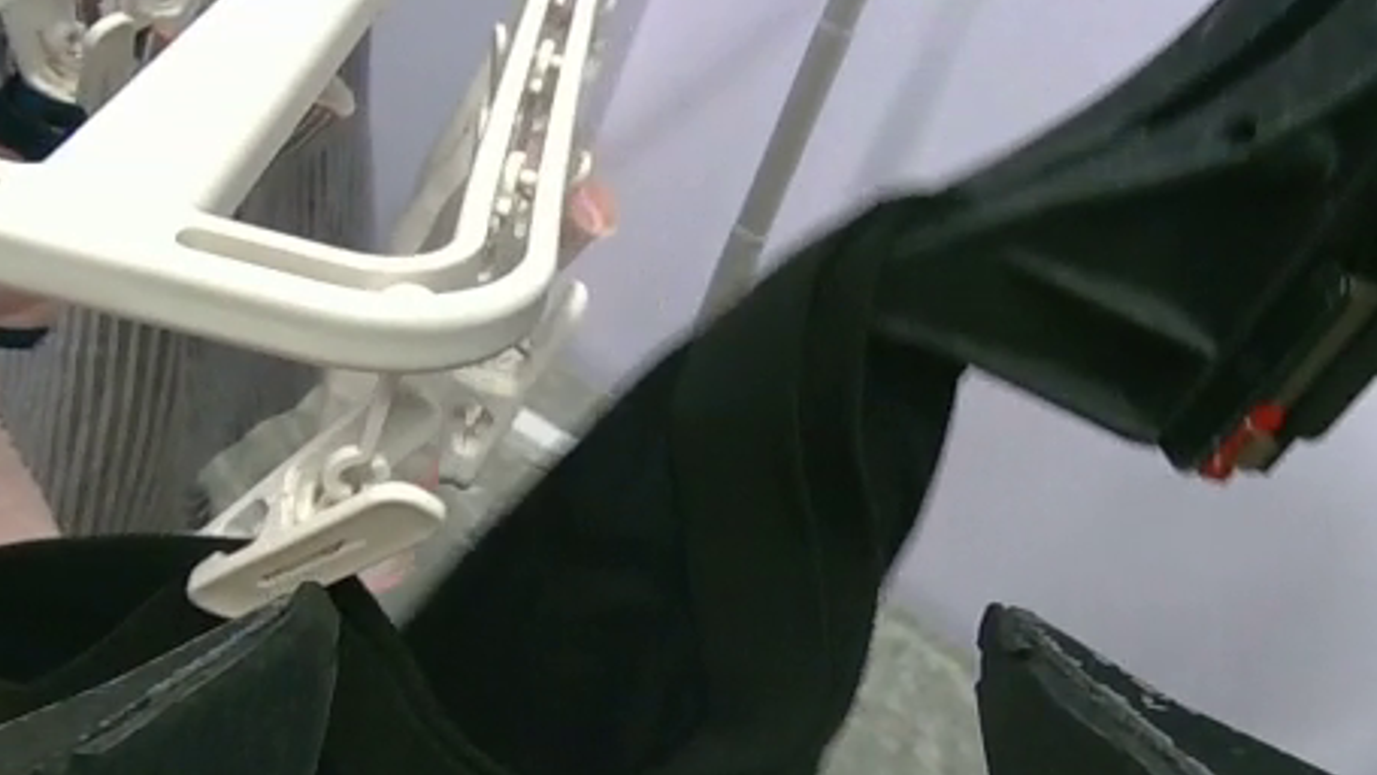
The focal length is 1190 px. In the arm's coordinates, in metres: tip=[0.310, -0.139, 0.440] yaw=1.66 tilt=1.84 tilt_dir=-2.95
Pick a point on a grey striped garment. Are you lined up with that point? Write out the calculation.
Grey striped garment: at (116, 410)
Spot straight below the gripper: below the image
Gap right in the image ≈ -0.150 m
Gap up in the image ≈ 0.232 m
Image right, in the arm's axes = (cos(yaw), sin(yaw)) = (cos(1.66), sin(1.66)) = (-0.089, 0.996)
Image up, in the arm's axes = (-sin(yaw), cos(yaw)) = (-0.996, -0.089)
Move = gap right × image right + gap up × image up = -0.150 × (-0.089, 0.996) + 0.232 × (-0.996, -0.089) = (-0.218, -0.170) m
Target = tip + move = (0.310, -0.139) + (-0.218, -0.170) = (0.092, -0.309) m
Distance to move = √((-0.218)² + (-0.170)²) = 0.276 m
Lined up (within 0.02 m)? 0.276 ≥ 0.02, so no
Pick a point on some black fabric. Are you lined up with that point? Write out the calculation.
Black fabric: at (627, 676)
Spot straight below the gripper: below the image
Gap right in the image ≈ 0.017 m
Gap up in the image ≈ 0.073 m
Image right, in the arm's axes = (cos(yaw), sin(yaw)) = (cos(1.66), sin(1.66)) = (-0.089, 0.996)
Image up, in the arm's axes = (-sin(yaw), cos(yaw)) = (-0.996, -0.089)
Move = gap right × image right + gap up × image up = 0.017 × (-0.089, 0.996) + 0.073 × (-0.996, -0.089) = (-0.074, 0.010) m
Target = tip + move = (0.310, -0.139) + (-0.074, 0.010) = (0.236, -0.129) m
Distance to move = √((-0.074)² + 0.010²) = 0.075 m
Lined up (within 0.02 m)? 0.075 ≥ 0.02, so no
